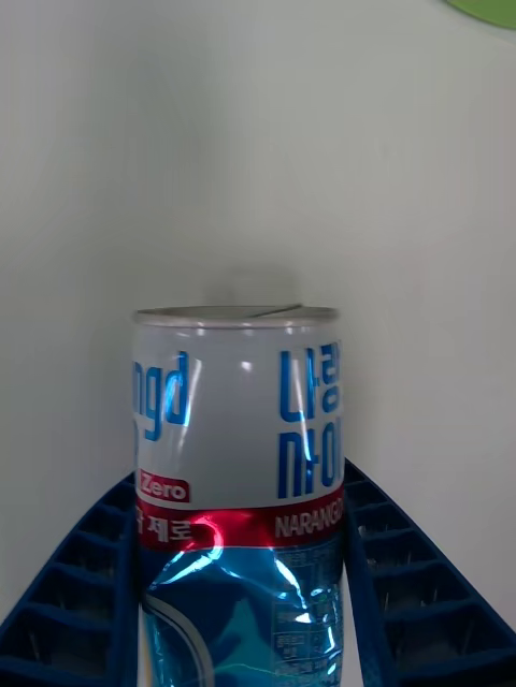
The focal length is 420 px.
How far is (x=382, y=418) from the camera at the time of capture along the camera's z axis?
0.151 m

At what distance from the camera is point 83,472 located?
13.1 centimetres

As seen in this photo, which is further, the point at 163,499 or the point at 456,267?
the point at 456,267

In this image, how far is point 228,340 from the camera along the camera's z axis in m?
0.086

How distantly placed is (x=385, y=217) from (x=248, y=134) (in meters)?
0.054

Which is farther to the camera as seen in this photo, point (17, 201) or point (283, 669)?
point (17, 201)

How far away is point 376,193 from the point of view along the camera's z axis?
0.474ft

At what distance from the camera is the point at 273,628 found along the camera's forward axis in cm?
9.3

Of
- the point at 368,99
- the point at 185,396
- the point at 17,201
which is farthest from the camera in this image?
the point at 368,99

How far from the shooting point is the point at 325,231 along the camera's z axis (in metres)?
0.142

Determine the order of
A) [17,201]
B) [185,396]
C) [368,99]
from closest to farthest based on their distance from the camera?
1. [185,396]
2. [17,201]
3. [368,99]

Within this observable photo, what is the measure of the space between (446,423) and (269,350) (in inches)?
3.97

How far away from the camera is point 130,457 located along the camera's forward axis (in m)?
0.133

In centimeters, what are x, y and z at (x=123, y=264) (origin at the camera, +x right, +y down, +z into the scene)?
(-4.1, -2.5, 12.9)

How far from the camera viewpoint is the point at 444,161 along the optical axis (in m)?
0.149

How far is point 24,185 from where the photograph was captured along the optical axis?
0.121 m

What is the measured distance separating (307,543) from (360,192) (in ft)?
0.364

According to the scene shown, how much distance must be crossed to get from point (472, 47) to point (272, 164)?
0.086 metres

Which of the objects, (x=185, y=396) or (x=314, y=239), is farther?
(x=314, y=239)

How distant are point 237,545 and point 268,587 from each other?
12 mm

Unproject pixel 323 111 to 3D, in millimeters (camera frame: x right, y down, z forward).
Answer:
(22, -78, 139)

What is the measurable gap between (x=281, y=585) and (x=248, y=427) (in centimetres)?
3.7

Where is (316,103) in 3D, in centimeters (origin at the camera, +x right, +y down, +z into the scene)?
(2.0, -8.0, 13.8)
